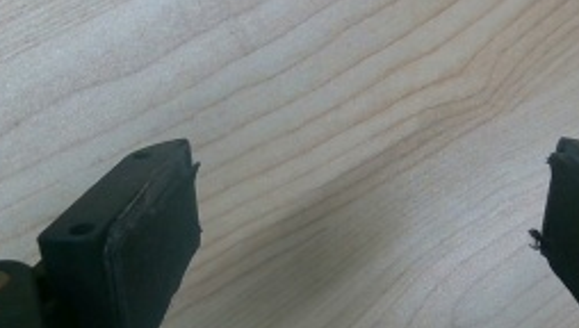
Compute the depth of the spot at (x=534, y=140) in camera coordinates. (Unit: cm) A rough figure will do.
15 cm

Let me know the depth of the spot at (x=559, y=112). (Unit: cm) A rough figure will do.
15 cm

Ranking the spot at (x=162, y=160) and the spot at (x=292, y=308) by distance from the camera, which comes out farther?
the spot at (x=292, y=308)

What is the distance between the camera and the spot at (x=518, y=10) in cm? A rough figure will do.
16 cm

From where this photo was taken, how far away is the spot at (x=518, y=119) in cm? A rough figure will do.
15 cm

9 cm — is the spot at (x=557, y=304) closer than that to the camera?
no

Next, the distance between the spot at (x=557, y=304) and the spot at (x=559, y=112). (Unit: cm) A rough figure will do.
6 cm

